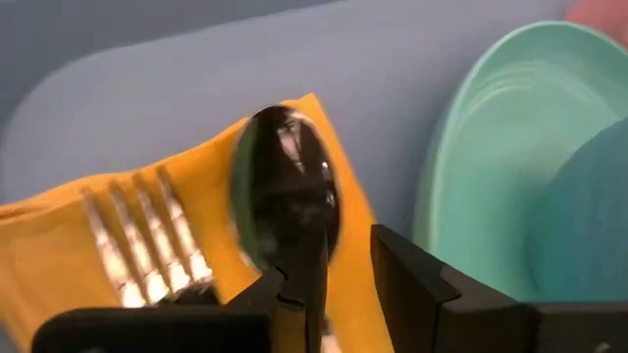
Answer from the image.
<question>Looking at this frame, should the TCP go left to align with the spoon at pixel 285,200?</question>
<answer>yep</answer>
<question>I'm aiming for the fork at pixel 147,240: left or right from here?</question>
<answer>left</answer>
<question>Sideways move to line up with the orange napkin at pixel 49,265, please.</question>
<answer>85 millimeters to the left</answer>
